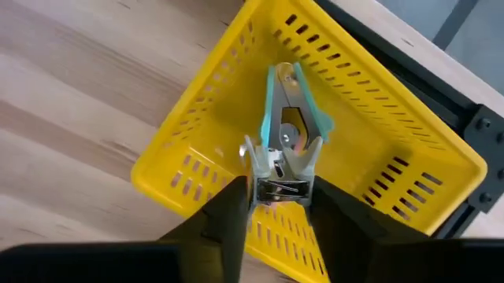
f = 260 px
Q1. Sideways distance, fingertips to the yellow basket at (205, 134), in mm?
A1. left: 45 mm

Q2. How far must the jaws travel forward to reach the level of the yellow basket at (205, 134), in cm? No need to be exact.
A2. 7 cm

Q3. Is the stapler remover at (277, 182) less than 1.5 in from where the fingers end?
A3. yes

